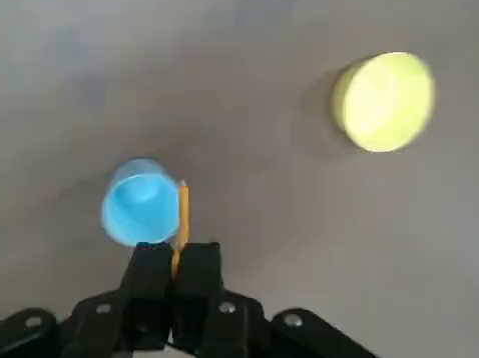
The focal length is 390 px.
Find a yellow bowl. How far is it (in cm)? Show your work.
Position in the image: (384, 95)
Opposite edges: (333, 102), (433, 102)
Apparent size = 433 - 333 = 100 px
True size ≈ 12.0 cm
Distance = focal length × true size / apparent size = 390 × 12.0 / 100 = 46.8 cm
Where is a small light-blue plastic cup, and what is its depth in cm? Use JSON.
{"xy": [141, 198], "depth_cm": 44.9}
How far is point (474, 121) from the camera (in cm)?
54.7
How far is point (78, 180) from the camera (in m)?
0.43
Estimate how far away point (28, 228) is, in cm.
43.3
